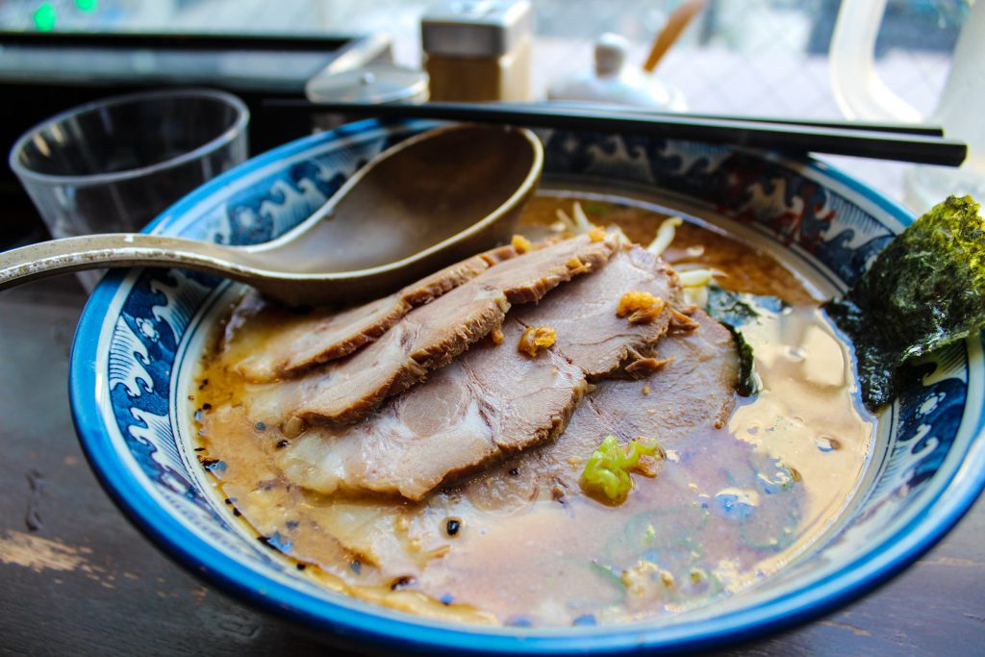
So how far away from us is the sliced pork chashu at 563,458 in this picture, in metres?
0.204

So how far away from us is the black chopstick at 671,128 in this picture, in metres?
0.260

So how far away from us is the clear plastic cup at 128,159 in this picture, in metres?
0.324

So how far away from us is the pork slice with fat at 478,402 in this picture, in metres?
0.207

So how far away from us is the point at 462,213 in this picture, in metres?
0.276

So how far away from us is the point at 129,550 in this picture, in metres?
0.211

